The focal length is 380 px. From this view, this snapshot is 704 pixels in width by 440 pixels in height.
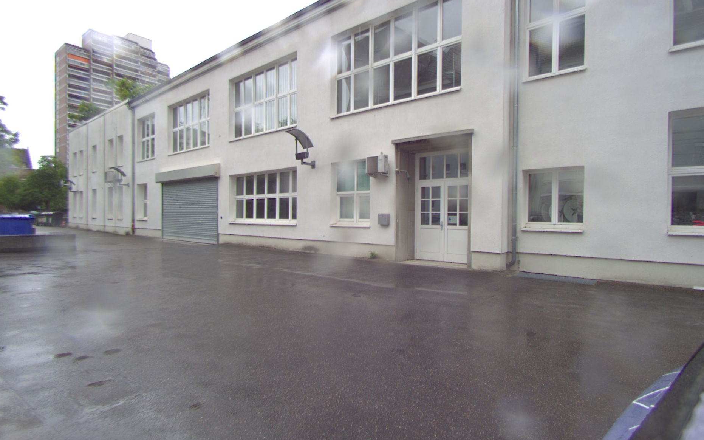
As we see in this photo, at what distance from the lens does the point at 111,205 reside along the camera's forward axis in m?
28.1

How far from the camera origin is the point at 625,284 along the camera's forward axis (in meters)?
7.86

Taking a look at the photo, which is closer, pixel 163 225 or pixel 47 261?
pixel 47 261

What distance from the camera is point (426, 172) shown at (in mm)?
12816

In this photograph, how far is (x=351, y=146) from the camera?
491 inches

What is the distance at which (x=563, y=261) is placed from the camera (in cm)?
903

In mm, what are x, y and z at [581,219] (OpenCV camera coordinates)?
(5774, -20, 9574)

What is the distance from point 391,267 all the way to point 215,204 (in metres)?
11.2

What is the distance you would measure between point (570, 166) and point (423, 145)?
12.4ft

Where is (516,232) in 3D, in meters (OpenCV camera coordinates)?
(4.14, 0.29, 9.55)

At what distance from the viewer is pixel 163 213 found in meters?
21.9

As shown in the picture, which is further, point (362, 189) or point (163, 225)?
point (163, 225)

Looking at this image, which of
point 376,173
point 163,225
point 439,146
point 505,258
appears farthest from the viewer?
point 163,225

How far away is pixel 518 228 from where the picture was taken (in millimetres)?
9619

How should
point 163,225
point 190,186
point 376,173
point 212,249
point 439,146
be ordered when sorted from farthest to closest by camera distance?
1. point 163,225
2. point 190,186
3. point 212,249
4. point 376,173
5. point 439,146

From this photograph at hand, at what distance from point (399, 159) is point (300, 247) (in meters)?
5.20

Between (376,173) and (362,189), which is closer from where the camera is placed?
(376,173)

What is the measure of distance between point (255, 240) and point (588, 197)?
12.1 metres

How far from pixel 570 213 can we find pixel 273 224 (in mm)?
10316

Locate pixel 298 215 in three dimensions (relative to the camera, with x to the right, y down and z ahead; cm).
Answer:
(-204, -16, 1418)

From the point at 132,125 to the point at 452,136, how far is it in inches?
902

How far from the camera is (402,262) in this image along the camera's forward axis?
1087 cm

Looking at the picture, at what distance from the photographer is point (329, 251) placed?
13.2 m
